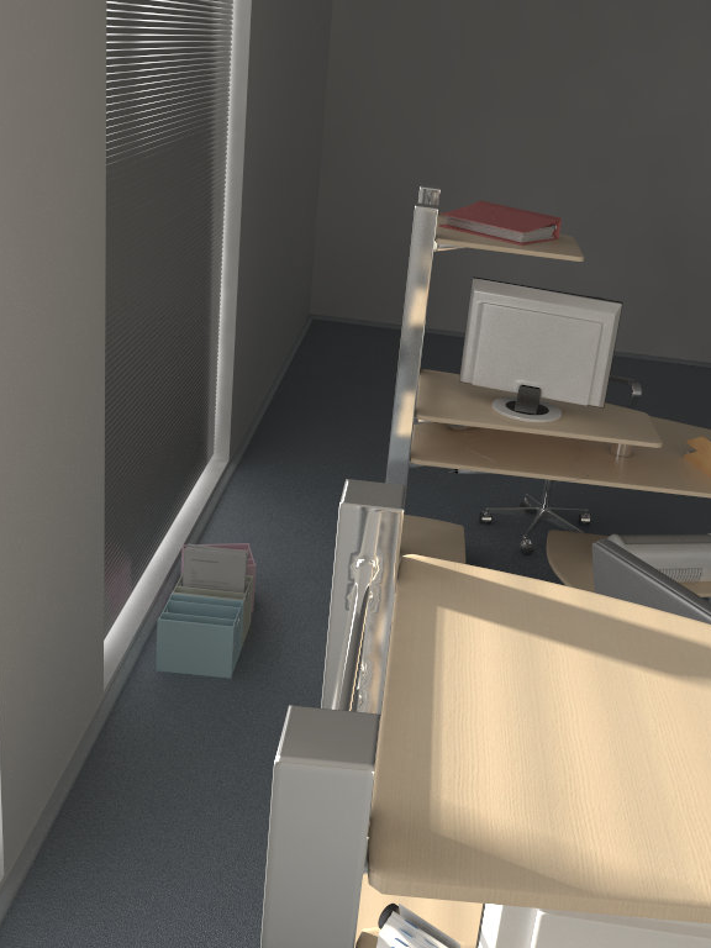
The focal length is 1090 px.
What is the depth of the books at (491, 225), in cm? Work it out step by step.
Opposite edges: (443, 212), (557, 236)
True size ≈ 39.0 cm
Size in pixels = √((557 - 443)² + (236 - 212)²) = 116 px
Distance = focal length · true size / size in pixels = 1090 · 39.0 / 116 = 366.5 cm
